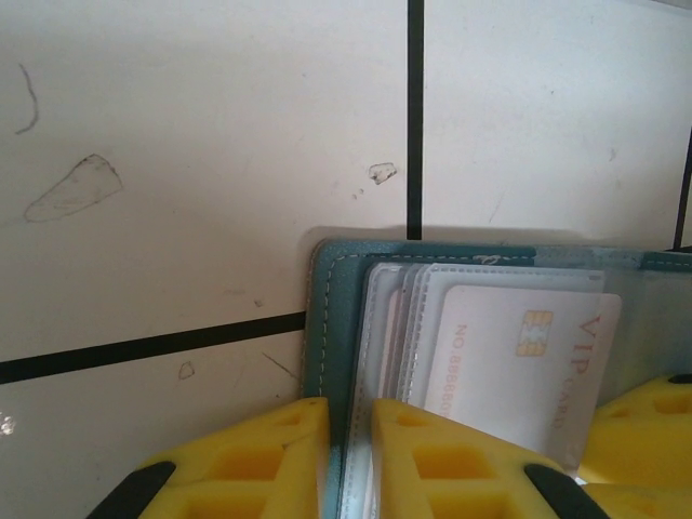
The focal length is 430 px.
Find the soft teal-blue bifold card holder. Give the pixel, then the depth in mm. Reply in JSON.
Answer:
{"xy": [320, 324], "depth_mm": 89}

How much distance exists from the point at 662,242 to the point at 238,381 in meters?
0.135

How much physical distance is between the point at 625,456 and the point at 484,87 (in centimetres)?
10.2

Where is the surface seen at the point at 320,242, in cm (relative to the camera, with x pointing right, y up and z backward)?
(-0.5, 0.4, -8.9)

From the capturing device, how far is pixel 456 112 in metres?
0.096

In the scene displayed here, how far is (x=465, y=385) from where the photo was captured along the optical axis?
3.80 inches

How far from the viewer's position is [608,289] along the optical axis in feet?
0.362

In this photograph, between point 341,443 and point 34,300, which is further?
point 341,443

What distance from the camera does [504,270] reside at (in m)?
0.094

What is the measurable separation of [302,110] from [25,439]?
78 mm

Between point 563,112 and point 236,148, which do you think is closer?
point 236,148

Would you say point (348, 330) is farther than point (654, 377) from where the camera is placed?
No

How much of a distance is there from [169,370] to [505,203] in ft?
0.280

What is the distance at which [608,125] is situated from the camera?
115mm

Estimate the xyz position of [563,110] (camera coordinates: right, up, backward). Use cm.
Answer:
(5.6, 3.8, -10.8)

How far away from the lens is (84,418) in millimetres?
78

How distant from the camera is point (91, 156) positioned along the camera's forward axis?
0.229 feet

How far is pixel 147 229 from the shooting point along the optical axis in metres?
0.076
